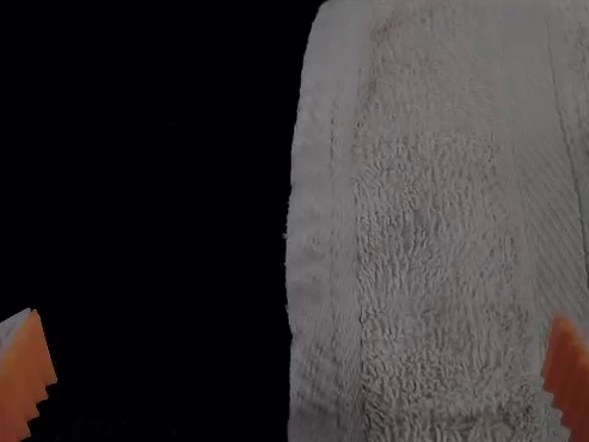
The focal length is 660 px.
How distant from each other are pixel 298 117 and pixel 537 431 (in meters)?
0.11

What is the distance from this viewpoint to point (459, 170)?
17.9 centimetres

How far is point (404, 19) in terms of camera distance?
0.20 meters

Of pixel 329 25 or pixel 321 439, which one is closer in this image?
pixel 321 439

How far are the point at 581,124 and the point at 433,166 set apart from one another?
0.05 meters

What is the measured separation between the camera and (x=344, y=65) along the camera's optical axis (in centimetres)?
19.4

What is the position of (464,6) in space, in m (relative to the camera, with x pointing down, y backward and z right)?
(-0.071, -0.201, 0.056)

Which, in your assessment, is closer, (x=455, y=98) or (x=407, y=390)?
(x=407, y=390)

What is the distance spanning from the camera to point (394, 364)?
161 millimetres

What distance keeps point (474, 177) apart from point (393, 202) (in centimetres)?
2.5

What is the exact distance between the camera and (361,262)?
0.563ft

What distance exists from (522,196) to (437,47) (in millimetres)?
55

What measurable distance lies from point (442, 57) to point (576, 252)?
0.07 m

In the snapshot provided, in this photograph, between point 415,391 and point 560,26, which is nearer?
point 415,391

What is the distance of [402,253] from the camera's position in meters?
0.17

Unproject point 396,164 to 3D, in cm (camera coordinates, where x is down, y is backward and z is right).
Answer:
(-1.6, -18.1, 2.8)

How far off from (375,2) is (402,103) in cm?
3.7

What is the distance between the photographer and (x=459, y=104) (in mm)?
187

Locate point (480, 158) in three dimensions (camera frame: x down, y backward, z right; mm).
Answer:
(-18, -181, 53)

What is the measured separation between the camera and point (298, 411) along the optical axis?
0.16 m

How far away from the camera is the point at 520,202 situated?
0.17 metres
